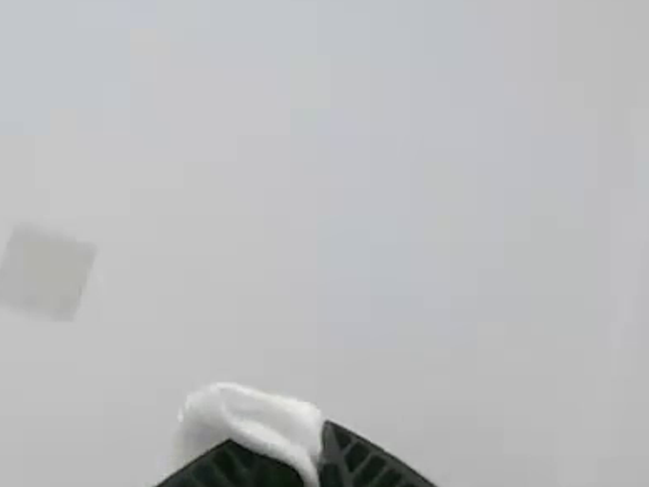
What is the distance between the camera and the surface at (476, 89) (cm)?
53.4 cm
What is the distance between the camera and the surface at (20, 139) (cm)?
48.0 cm
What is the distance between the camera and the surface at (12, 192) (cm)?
47.5 cm
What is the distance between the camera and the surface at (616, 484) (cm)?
50.9 cm
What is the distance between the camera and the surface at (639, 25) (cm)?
56.0 cm
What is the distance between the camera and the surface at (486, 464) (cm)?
50.3 cm
